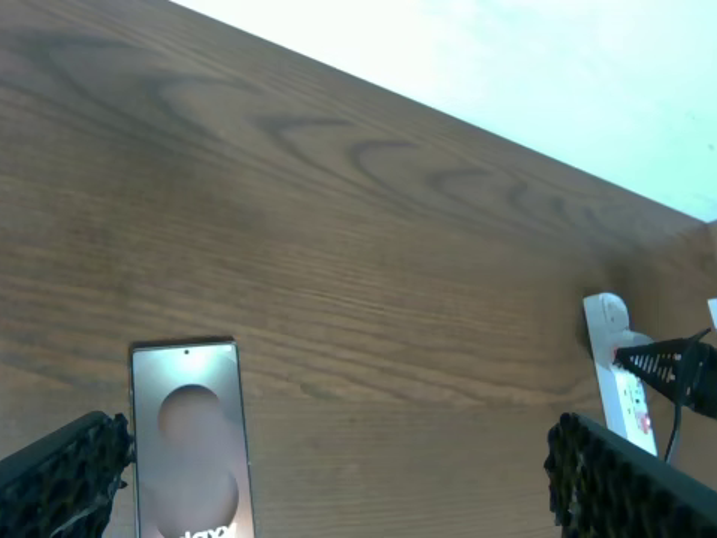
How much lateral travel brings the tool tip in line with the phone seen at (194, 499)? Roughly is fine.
10cm to the left
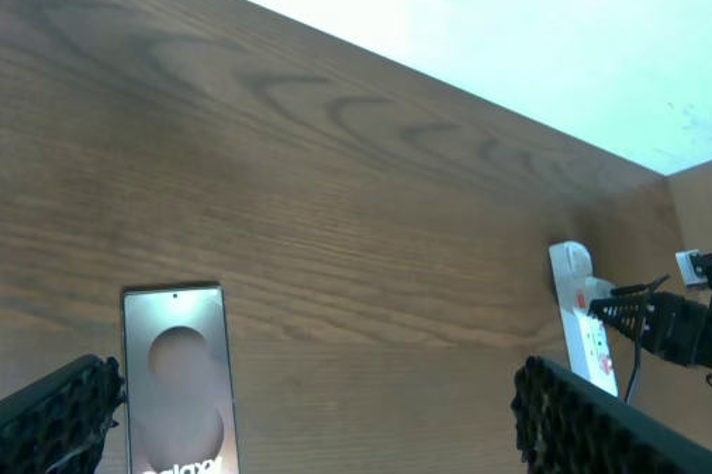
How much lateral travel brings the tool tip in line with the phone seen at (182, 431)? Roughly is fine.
10cm to the left
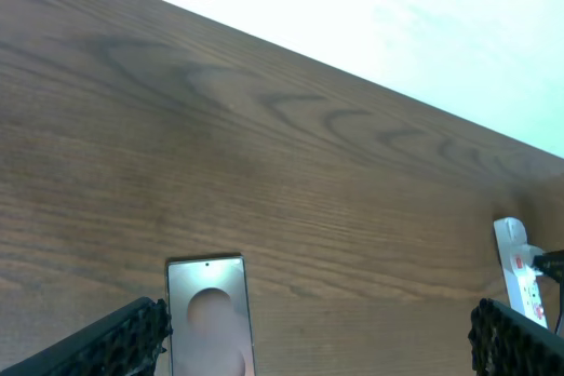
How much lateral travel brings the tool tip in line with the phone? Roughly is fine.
10cm to the left
